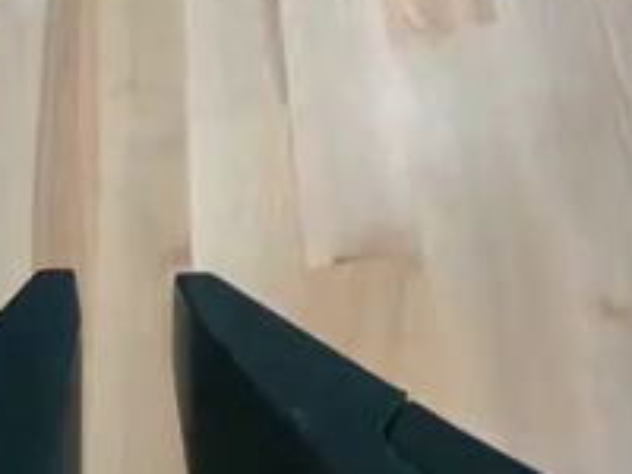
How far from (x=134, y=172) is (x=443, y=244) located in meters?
0.140

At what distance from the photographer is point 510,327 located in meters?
0.375

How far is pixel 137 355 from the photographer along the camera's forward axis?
1.344 ft

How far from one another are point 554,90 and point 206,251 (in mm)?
144

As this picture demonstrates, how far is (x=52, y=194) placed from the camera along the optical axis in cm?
46.2

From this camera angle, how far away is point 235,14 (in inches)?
18.90

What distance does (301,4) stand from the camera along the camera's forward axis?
0.470 m

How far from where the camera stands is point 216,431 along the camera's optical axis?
3.76 inches

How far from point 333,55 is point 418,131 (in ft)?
0.187

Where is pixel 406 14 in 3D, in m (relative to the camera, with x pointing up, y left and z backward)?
(0.094, -0.036, -0.451)

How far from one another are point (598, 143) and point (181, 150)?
16.4 cm

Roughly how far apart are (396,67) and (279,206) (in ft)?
0.248

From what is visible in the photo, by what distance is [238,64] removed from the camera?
0.464m

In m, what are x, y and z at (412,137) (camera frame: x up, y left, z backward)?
(0.039, -0.035, -0.421)

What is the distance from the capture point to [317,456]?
0.074 metres

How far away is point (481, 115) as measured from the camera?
0.416 metres

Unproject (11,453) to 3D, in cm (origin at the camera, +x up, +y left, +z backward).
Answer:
(-1.4, 2.0, -6.6)
